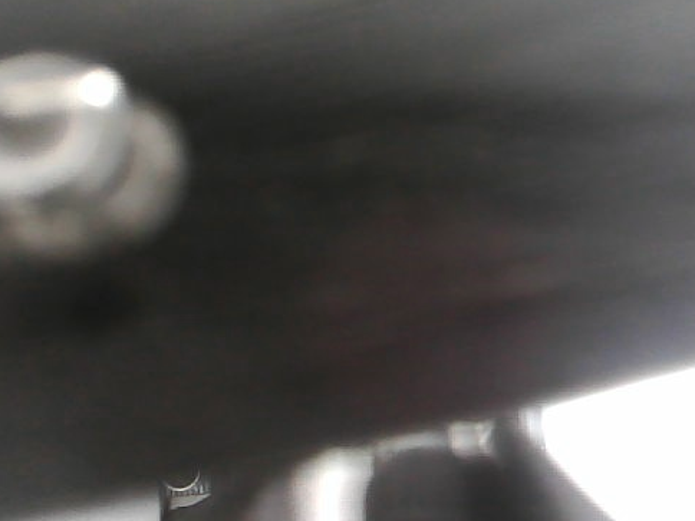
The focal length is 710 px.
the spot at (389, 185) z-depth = 213mm
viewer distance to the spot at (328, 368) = 190mm
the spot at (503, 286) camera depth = 198mm
